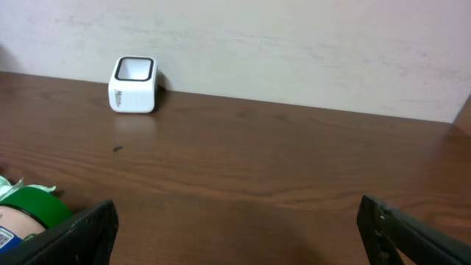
- if the hand moves 4 centimeters straight ahead, does it still fall short of the jar
Answer yes or no.
- Yes.
- I'm aiming for the jar: left or right from here?
- Left.
